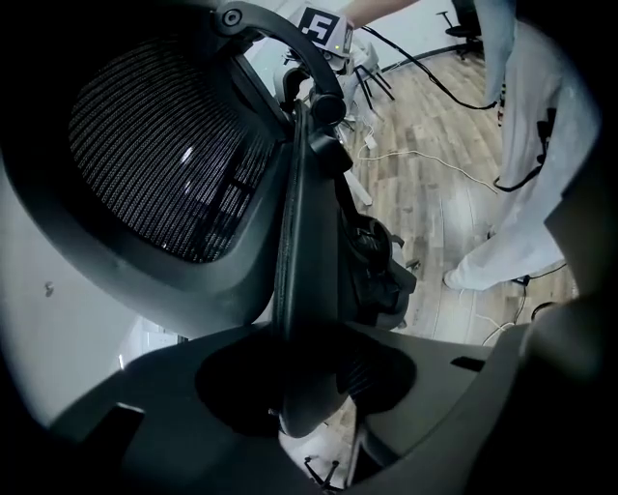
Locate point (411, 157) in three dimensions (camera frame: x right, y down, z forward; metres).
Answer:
(0.879, -0.769, 0.970)

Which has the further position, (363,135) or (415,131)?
(363,135)

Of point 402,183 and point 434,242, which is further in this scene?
point 402,183

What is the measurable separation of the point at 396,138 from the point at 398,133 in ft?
0.254

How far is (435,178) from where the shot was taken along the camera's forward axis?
0.809m

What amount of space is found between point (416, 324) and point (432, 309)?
12.6 centimetres

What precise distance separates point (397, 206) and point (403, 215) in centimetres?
9.0

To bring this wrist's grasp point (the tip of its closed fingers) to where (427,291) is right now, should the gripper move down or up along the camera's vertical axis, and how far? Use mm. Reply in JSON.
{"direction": "down", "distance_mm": 212}

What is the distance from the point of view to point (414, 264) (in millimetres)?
805

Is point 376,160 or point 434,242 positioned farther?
point 376,160

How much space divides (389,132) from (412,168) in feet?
2.007

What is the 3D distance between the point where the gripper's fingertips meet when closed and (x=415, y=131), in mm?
1745

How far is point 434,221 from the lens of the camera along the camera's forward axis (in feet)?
2.537

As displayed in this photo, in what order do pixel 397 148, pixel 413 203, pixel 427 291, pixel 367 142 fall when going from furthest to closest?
pixel 367 142, pixel 397 148, pixel 413 203, pixel 427 291

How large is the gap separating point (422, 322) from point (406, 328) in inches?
4.22

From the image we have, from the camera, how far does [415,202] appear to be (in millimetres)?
889

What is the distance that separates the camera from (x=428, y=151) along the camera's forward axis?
0.869 metres

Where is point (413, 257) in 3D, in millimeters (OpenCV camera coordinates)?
(680, 67, 822)

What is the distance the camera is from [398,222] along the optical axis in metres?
0.954

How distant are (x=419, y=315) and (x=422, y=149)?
1294 mm

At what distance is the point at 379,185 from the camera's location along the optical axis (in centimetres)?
113.7

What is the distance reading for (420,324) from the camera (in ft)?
2.216

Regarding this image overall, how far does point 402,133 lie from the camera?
3.513ft

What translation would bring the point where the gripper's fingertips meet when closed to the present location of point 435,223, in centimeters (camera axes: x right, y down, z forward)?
(81.8, -20.6, 65.2)

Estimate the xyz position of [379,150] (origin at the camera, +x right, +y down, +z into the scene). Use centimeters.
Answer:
(71.2, -98.3, 123.1)

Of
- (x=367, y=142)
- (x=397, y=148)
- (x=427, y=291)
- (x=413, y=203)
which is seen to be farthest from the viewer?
(x=367, y=142)
